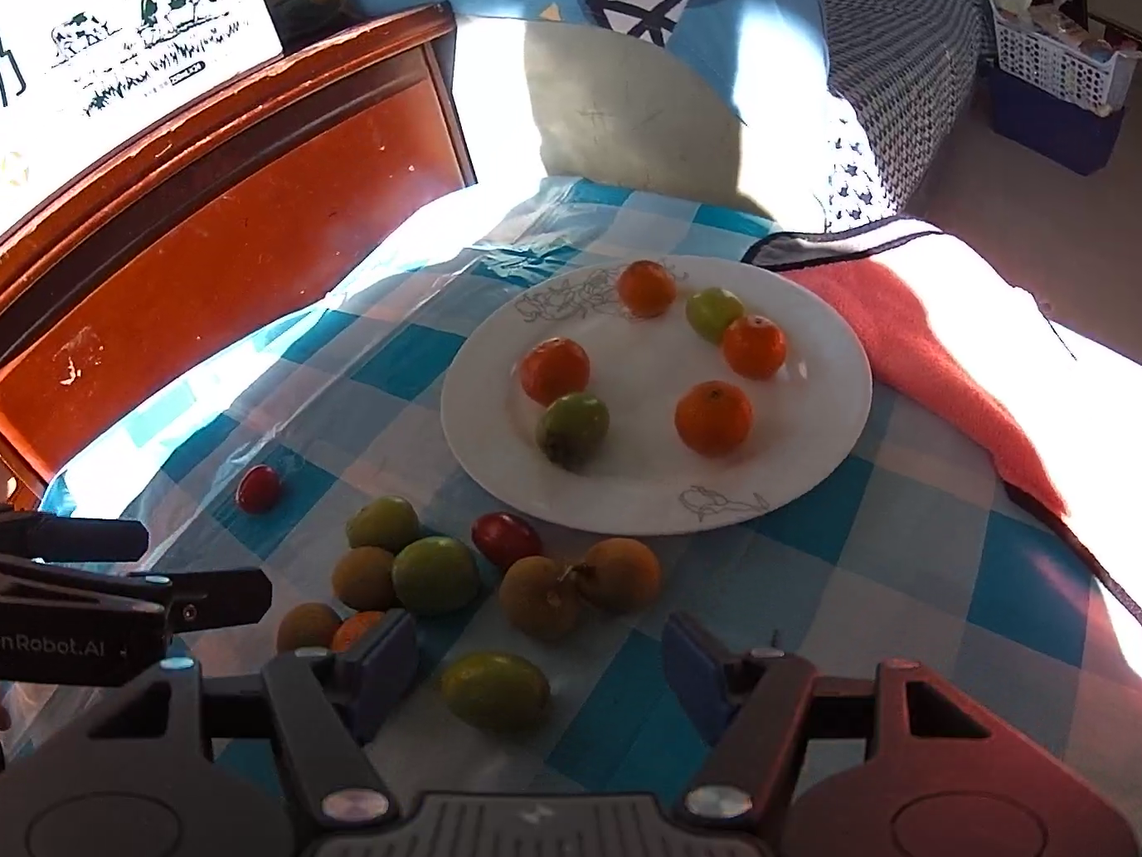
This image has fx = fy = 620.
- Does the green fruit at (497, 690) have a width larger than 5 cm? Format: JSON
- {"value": false}
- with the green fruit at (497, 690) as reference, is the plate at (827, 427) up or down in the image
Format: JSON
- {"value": "up"}
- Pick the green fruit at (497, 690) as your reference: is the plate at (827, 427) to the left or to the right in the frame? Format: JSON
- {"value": "right"}
